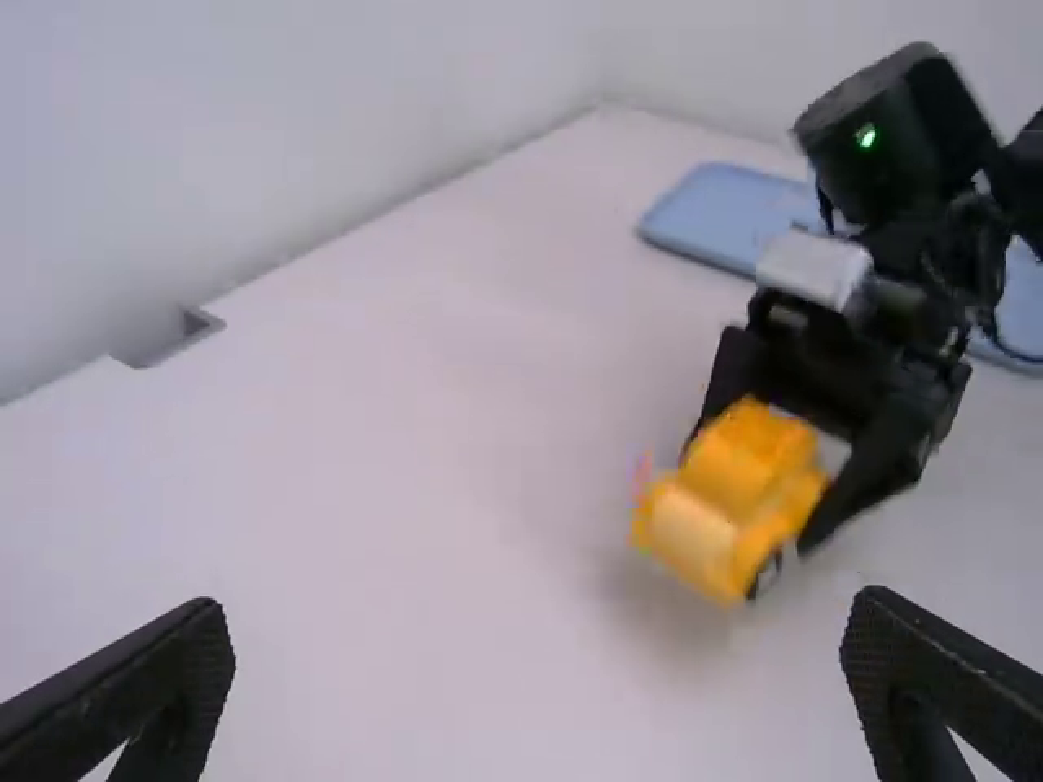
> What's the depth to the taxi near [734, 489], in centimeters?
25.5 cm from the camera.
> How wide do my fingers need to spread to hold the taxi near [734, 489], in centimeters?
Around 5.8 cm, I'd say.
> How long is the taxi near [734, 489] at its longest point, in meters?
0.084 m or so.
